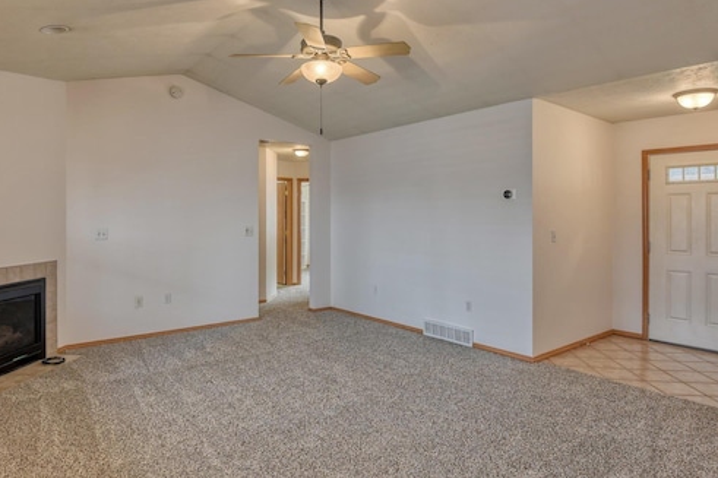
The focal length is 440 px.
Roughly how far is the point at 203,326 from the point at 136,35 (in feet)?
11.4

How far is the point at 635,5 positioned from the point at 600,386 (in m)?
2.88

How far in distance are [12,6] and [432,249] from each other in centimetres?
438

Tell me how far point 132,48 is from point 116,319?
2934 mm

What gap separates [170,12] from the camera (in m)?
3.05

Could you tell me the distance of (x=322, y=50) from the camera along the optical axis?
9.12 feet

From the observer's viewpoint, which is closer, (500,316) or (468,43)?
(468,43)

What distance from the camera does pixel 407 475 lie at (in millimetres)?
2497

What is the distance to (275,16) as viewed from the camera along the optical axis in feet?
11.2

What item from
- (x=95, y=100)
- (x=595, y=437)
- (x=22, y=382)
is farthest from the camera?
(x=95, y=100)

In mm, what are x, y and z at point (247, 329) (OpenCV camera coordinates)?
(-1391, 1115, 5468)

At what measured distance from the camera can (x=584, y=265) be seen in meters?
5.17

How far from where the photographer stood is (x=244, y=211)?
575cm

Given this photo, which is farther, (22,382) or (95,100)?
(95,100)

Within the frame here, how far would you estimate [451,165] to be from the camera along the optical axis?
16.6 ft

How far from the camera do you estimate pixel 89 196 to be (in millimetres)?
4626

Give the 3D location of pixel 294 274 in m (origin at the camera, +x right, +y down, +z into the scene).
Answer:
(-1.31, 0.69, 8.83)

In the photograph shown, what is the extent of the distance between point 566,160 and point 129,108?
4.83 m

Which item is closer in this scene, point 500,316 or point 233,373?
point 233,373

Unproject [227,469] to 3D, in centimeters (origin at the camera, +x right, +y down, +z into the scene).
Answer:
(-74, 128, 248)

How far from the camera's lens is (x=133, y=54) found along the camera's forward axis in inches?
152

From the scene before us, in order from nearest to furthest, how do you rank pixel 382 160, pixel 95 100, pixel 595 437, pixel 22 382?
pixel 595 437, pixel 22 382, pixel 95 100, pixel 382 160

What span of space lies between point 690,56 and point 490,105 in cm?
167
